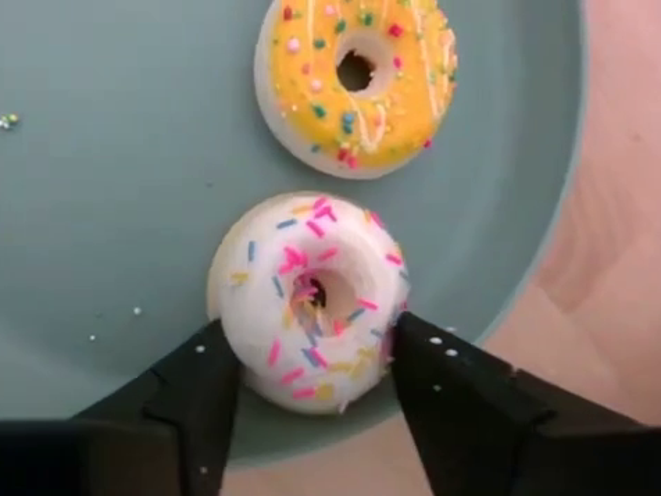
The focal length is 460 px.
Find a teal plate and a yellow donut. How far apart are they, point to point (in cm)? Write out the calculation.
Teal plate: at (35, 228), depth ≈ 9.6 cm
Yellow donut: at (356, 131), depth ≈ 10.1 cm
Difference in the image plane ≈ 7.2 cm
Depth difference = 10.1 − 9.6 = 0.5 cm
Distance = √(difference in the image plane² + depth difference²) = √(7.2² + 0.5²) = 7.2 cm
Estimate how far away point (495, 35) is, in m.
0.12
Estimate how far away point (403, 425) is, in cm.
12.8
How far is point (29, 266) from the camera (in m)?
0.10
